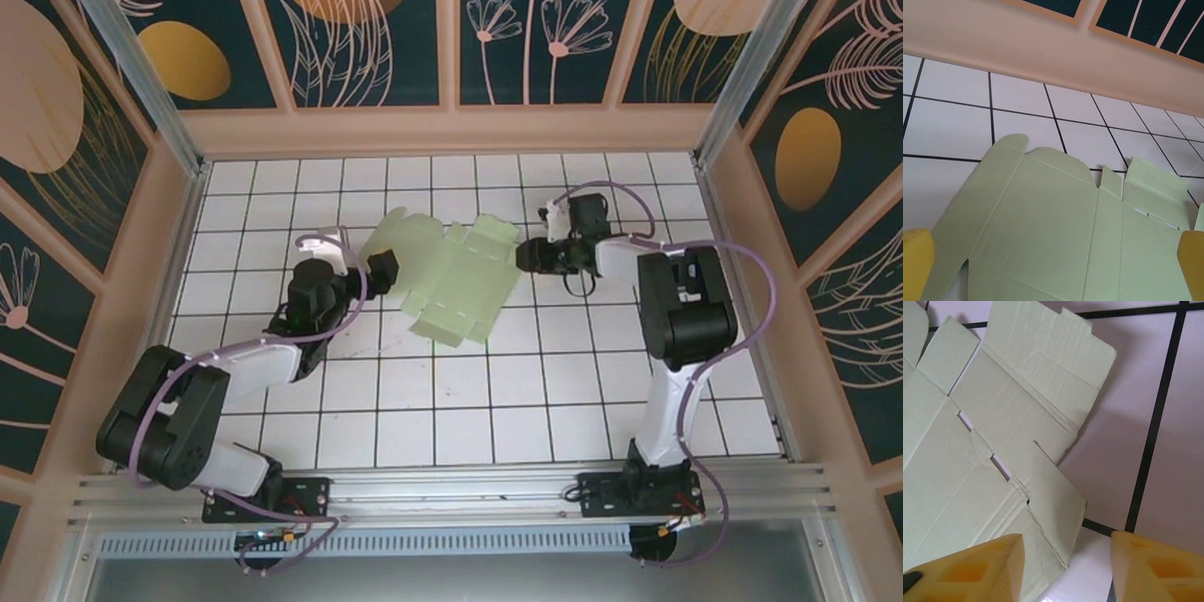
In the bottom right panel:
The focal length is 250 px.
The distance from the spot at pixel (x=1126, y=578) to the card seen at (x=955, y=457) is 13.1 cm.
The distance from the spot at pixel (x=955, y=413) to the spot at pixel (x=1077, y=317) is 10.0 cm.
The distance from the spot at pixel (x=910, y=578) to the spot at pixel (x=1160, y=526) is 8.5 cm.
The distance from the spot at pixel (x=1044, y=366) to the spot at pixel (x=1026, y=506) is 7.6 cm.
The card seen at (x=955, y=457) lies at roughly 16.5 cm from the camera.
